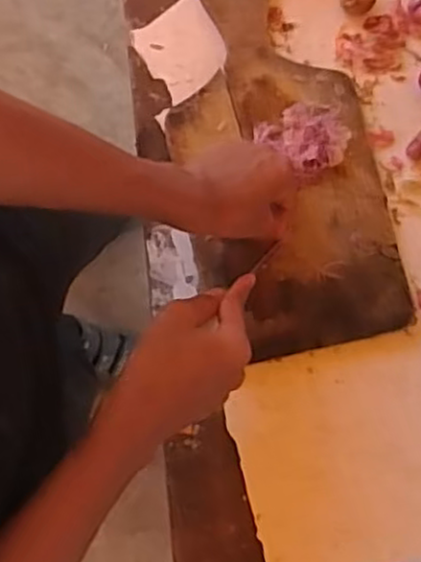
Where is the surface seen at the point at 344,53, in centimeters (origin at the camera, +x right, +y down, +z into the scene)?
(12.0, -20.3, 63.3)

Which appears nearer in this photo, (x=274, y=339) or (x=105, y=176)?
(x=105, y=176)

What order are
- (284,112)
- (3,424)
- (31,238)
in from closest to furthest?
(3,424) → (31,238) → (284,112)

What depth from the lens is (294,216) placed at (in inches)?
24.14

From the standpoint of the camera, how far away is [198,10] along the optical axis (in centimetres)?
62.4

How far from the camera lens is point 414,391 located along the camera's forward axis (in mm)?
623

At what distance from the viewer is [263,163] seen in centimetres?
53.2

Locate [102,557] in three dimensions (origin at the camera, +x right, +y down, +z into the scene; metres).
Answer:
(-0.199, 0.498, 1.358)

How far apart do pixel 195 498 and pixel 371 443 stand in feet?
0.493

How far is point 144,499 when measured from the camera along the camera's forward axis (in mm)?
1352

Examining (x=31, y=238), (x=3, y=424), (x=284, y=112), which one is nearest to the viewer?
(x=3, y=424)

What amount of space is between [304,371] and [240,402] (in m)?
0.059

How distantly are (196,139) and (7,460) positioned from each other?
323 millimetres

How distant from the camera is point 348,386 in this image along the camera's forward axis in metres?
0.619

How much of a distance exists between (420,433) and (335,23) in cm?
35.7

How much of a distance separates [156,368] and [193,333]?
4.0cm

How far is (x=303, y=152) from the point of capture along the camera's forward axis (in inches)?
23.75

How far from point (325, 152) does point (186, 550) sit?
0.344 metres

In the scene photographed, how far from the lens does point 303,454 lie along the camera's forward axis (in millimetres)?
608

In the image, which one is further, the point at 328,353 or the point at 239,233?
the point at 328,353

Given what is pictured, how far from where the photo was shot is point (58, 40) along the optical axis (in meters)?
1.399

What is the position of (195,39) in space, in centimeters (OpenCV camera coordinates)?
(-1.3, -21.5, 62.4)

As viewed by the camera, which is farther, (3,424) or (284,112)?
(284,112)
